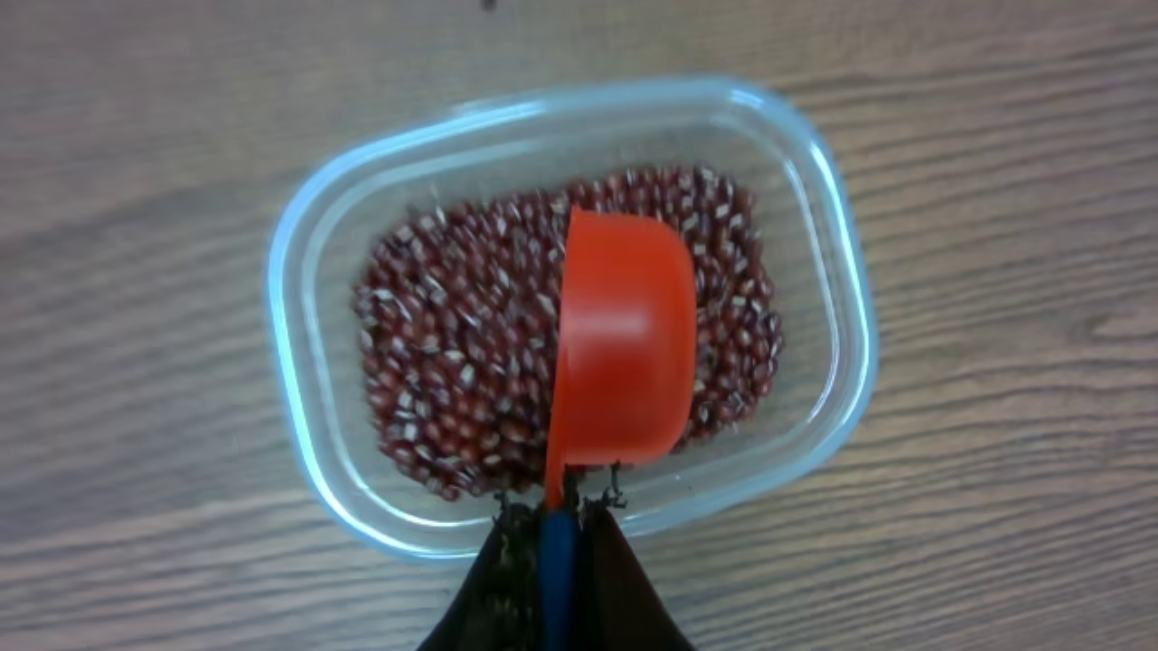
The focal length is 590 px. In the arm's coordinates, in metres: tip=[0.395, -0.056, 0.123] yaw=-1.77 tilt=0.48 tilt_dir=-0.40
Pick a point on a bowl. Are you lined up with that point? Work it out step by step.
Bowl: at (529, 141)
Spot straight below the gripper: (548, 453)
Gap right in the picture ≈ -0.006 m
Gap up in the picture ≈ 0.087 m
Picture right, in the arm's axes = (cos(yaw), sin(yaw)) = (cos(-1.77), sin(-1.77)) = (-0.198, -0.980)
Picture up, in the arm's axes = (-sin(yaw), cos(yaw)) = (0.980, -0.198)
Move = gap right × picture right + gap up × picture up = -0.006 × (-0.198, -0.980) + 0.087 × (0.980, -0.198) = (0.086, -0.011) m
Goal = tip + move = (0.395, -0.056) + (0.086, -0.011) = (0.481, -0.067) m
Distance to move = √(0.086² + (-0.011)²) = 0.087 m
Lined up (within 0.02 m)? 0.087 ≥ 0.02, so no
